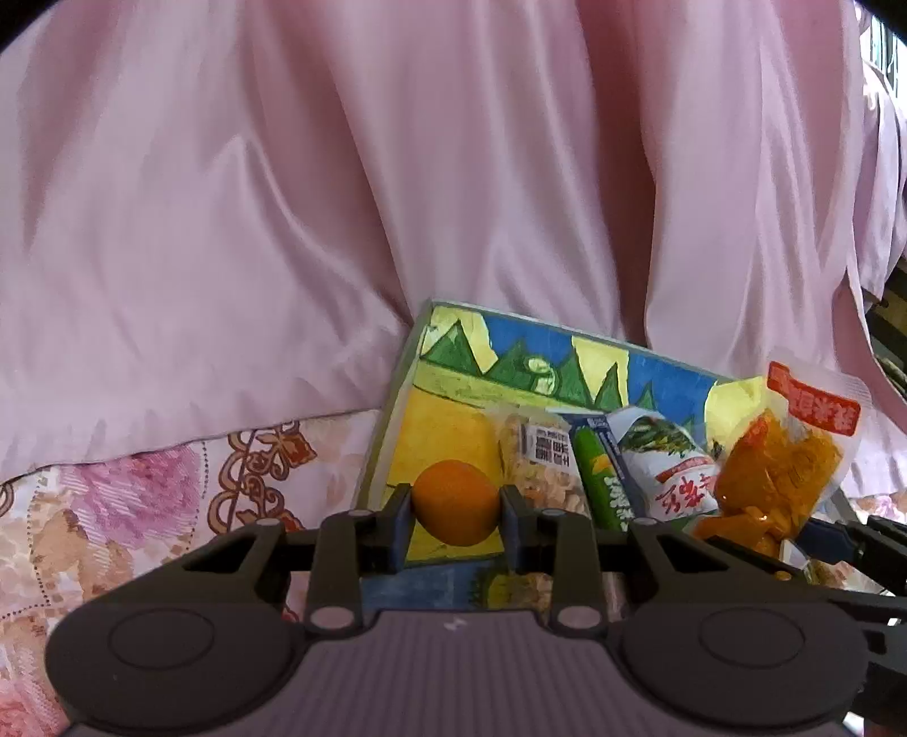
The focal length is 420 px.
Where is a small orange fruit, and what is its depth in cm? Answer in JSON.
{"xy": [454, 500], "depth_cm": 13.0}
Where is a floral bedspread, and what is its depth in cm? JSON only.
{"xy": [134, 528], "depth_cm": 14.5}
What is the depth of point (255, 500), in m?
0.18
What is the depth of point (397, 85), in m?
0.21
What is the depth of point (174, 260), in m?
0.25
